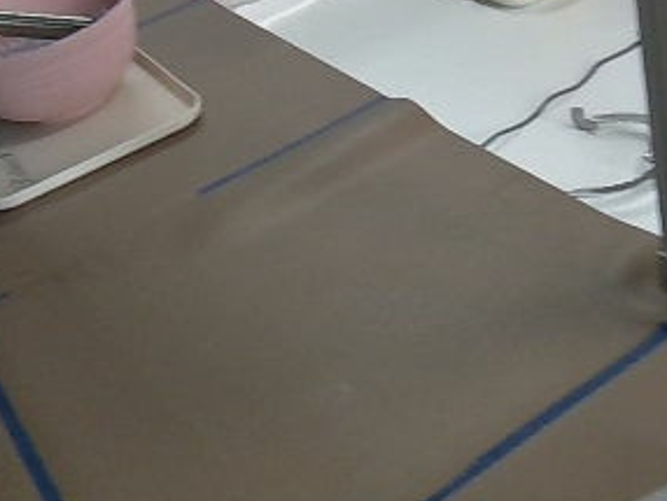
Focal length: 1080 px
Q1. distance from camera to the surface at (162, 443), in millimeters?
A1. approximately 671 mm

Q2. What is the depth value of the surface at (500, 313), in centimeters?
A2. approximately 68.6 cm

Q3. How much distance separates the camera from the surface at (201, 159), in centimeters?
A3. approximately 94.6 cm

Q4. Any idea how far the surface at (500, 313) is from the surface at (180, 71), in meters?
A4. approximately 0.546 m

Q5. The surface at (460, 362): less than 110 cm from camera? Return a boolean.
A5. true

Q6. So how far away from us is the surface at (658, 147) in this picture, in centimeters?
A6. approximately 60.4 cm

